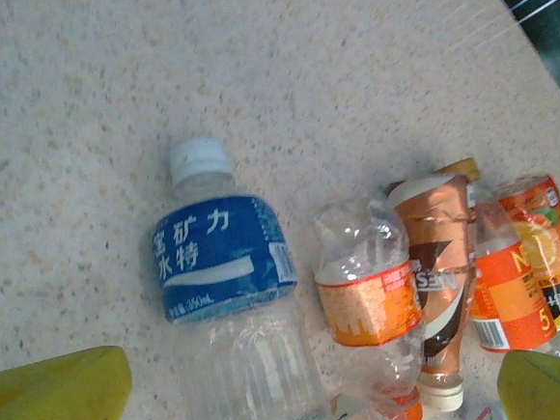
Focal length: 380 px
If each half of the frame held a separate inventory, which half's inventory, left or right, would contain the copper-foil-labelled brown bottle at (434,205)? -> Right
A point one quarter of the way from the blue label at (221,253) toward the orange label at (371,311) lies on which side of the blue label at (221,253), left or right? -> Right
Which way does the orange label at (371,311) slide in the picture if it's pulled away from the blue label at (221,253), left or right? -> Right
If the image is revealed gradually from the bottom up, which of the blue-labelled bottle at (257,403) or the blue label at (221,253) appears last? -> The blue label
